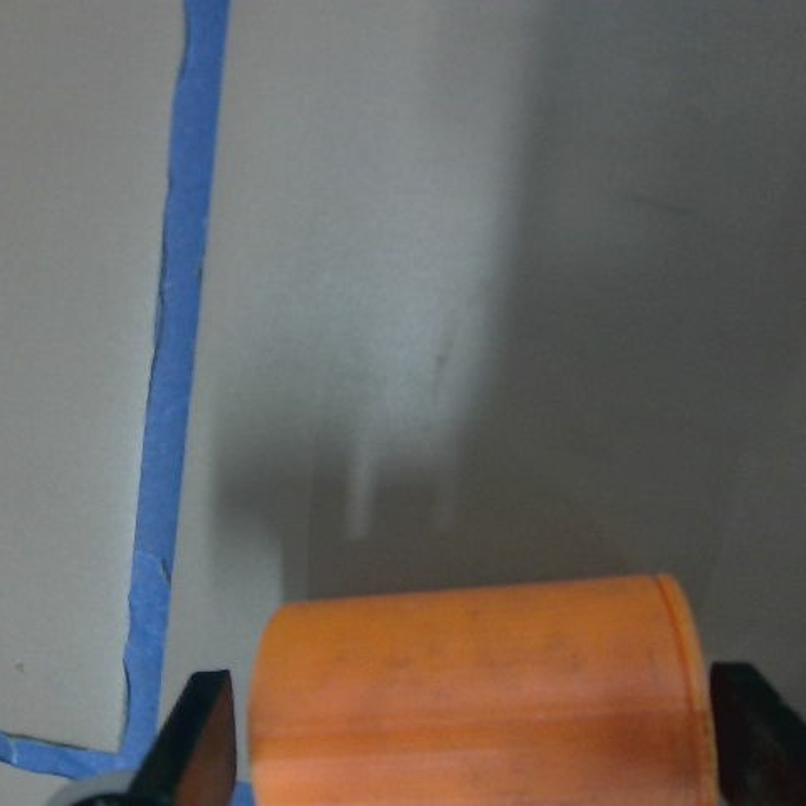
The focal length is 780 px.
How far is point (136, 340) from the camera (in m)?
0.17
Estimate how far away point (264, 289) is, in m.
0.17
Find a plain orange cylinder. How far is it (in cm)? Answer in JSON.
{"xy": [558, 692], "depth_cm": 13.5}
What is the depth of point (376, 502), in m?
0.17
